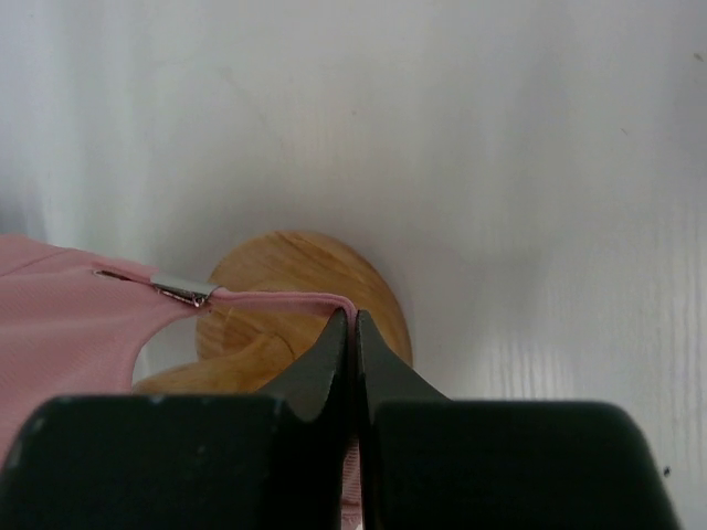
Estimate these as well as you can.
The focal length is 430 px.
Work out how far the spot at pixel (x=337, y=336) is from the camera's viewpoint. Report lengths in m. Answer: About 0.116 m
depth of the spot at pixel (x=371, y=324)
Report lengths in m. Answer: About 0.130 m
How far back from the lens is the spot at pixel (x=317, y=171)? Report lengths in m. Answer: About 0.263 m
The spot at pixel (x=277, y=253) — depth? Report lengths in m. Answer: About 0.255 m
I need to know: is the spot at pixel (x=676, y=434) nearer the camera than the spot at pixel (x=214, y=74) is? Answer: Yep
